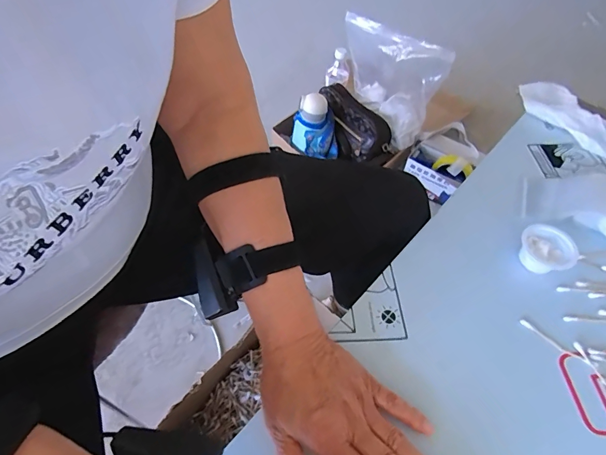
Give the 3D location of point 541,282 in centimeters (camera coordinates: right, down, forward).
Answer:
(24.7, 5.8, 40.4)

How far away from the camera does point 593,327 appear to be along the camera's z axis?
382 mm

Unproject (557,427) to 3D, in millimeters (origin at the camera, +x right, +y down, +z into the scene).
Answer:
(215, 169, 328)

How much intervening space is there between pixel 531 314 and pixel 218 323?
2.039 ft

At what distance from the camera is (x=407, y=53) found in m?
0.92

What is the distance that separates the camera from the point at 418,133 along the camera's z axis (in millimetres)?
1072

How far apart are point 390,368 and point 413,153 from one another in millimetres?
789

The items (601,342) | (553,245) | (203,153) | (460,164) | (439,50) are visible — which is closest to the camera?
(203,153)

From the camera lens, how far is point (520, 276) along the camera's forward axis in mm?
415

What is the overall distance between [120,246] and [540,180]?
0.50 m

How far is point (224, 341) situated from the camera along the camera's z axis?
0.82m

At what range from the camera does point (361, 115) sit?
3.315 ft

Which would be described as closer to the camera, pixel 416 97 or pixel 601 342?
pixel 601 342

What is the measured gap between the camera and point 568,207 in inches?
17.75

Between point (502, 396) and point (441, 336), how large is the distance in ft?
0.23

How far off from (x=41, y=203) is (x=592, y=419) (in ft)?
1.45

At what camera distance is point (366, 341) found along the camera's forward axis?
36.9 cm

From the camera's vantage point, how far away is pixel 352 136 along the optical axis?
1039mm

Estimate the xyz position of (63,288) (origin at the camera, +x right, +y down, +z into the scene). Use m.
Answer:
(-0.175, 0.044, 0.279)

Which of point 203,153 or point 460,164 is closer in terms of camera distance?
point 203,153

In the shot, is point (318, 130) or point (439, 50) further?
point (318, 130)

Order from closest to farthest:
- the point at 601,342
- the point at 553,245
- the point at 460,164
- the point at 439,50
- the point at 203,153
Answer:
the point at 203,153, the point at 601,342, the point at 553,245, the point at 439,50, the point at 460,164

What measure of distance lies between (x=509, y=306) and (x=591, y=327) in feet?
0.25
